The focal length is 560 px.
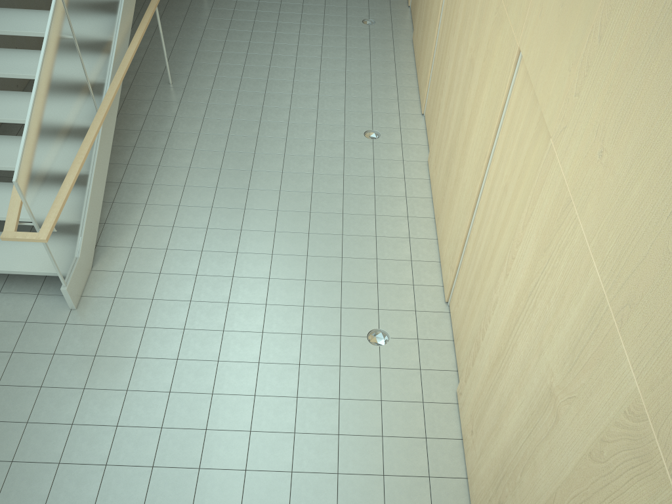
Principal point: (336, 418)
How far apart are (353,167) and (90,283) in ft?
9.80

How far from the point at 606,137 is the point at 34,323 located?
168 inches

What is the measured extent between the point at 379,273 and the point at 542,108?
238 centimetres

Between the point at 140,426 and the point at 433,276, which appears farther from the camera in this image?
the point at 433,276

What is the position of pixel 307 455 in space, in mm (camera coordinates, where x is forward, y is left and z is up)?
(3990, 204, -259)

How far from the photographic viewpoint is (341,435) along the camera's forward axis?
13.4ft

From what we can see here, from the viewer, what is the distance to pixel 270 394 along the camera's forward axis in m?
4.28

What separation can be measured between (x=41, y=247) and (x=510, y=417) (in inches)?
165

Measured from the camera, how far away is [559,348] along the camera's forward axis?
2.47 m

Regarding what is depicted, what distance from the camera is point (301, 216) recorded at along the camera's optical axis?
5.47m

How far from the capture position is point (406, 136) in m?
6.35

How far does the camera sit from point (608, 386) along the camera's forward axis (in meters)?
2.04

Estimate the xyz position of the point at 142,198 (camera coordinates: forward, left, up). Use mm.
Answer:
(5523, 1921, 2183)

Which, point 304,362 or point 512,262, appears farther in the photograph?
point 304,362

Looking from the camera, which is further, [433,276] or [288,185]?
[288,185]

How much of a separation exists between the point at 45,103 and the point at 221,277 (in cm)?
176

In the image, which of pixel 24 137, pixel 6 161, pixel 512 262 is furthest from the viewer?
pixel 6 161

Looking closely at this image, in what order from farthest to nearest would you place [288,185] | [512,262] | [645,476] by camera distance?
[288,185] → [512,262] → [645,476]

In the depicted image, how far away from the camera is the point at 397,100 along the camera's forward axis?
6785mm

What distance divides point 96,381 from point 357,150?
3.87 meters

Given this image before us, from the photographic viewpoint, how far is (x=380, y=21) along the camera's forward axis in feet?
26.1

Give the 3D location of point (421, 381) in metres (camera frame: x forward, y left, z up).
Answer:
(4.40, -0.68, 0.29)

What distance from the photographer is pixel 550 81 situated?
2.69m
